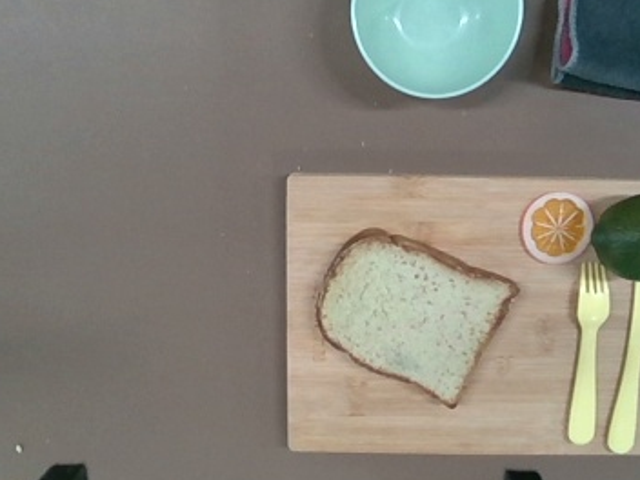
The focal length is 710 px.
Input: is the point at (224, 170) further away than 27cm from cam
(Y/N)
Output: Y.
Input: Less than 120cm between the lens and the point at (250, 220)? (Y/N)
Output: Y.
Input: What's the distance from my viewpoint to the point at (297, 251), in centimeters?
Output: About 56.8cm from the camera.
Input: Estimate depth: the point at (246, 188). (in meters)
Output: Estimated at 0.572m.
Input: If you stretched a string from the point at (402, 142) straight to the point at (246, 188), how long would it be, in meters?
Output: Just about 0.131m.
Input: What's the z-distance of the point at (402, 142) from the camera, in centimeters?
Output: About 55.8cm.
